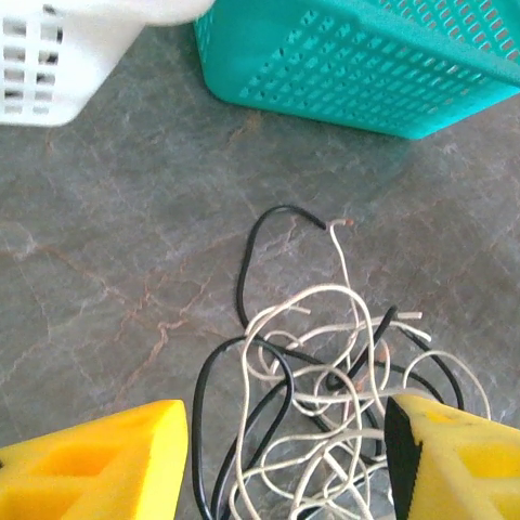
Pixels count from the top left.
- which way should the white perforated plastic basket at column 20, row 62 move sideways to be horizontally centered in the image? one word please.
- right
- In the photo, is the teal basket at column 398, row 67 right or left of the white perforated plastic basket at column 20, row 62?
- right
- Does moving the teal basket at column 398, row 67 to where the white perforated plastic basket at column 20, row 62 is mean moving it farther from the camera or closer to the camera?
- closer
